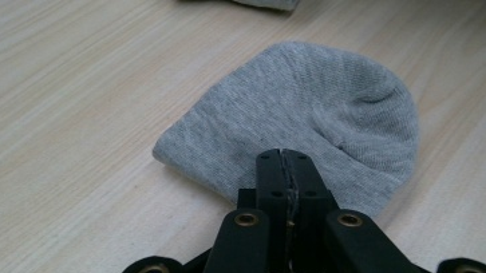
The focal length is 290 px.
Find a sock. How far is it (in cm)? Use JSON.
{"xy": [312, 101], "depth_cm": 13.5}
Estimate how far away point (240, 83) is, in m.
0.126
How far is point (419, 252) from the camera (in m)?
0.106
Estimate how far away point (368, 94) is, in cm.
12.0
